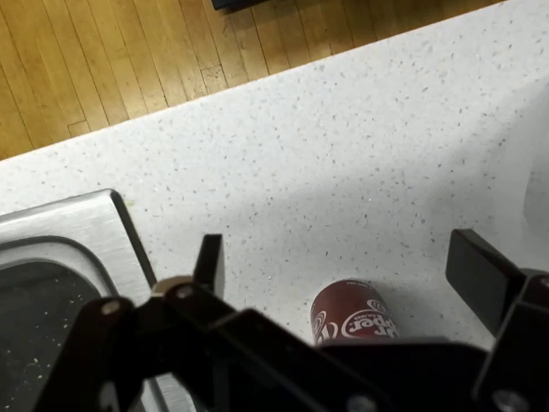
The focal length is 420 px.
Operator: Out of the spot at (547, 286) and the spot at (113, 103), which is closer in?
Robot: The spot at (547, 286)
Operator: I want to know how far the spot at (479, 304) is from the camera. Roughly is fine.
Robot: 0.14 m
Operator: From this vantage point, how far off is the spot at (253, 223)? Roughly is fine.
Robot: 0.31 m
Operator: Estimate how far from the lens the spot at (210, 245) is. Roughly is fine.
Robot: 0.14 m
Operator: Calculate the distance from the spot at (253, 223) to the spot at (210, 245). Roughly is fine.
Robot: 0.17 m
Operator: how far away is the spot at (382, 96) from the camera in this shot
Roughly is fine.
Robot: 0.29 m
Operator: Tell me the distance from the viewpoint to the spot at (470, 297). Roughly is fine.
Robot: 0.15 m
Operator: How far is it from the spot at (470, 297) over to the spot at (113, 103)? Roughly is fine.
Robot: 1.14 m
